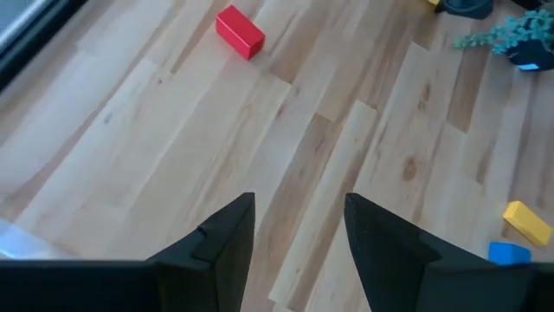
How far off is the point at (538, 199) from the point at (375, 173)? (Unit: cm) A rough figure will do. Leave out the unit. 27
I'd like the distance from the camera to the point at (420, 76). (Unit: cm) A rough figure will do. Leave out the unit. 43
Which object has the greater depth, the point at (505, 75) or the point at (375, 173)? point at (505, 75)
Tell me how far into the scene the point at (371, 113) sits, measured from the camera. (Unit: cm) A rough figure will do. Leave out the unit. 39
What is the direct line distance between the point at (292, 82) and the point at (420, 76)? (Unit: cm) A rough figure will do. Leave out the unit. 21
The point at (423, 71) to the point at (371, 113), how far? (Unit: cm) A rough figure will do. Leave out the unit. 12
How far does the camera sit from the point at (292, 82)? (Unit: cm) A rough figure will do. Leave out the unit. 38
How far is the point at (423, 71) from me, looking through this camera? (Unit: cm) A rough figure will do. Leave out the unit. 43
